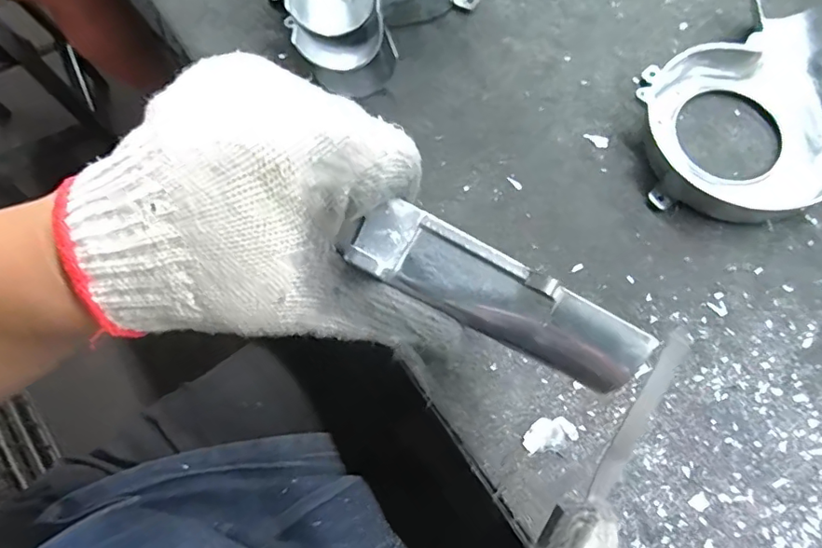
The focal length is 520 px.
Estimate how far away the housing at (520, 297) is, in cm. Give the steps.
Endpoints: (358, 224), (638, 371)
True span ≈ 12.6 cm
Span in pixels = sqrt((638 - 358)^2 + (371 - 224)^2) = 316 px
Depth = focal length * true span / span in pixels = 520 * 12.6 / 316 = 20.7 cm
